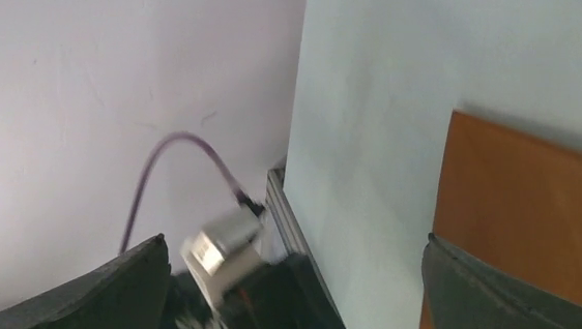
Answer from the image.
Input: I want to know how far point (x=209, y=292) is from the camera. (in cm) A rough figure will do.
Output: About 32 cm.
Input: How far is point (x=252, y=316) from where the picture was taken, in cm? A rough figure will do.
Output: Estimated at 32 cm.
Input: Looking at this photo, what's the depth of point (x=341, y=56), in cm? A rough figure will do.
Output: Roughly 50 cm.
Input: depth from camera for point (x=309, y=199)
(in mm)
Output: 646 mm or so.
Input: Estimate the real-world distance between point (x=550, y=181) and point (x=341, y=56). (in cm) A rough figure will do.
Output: Straight line: 30 cm.
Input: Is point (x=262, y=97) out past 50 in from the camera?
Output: No.
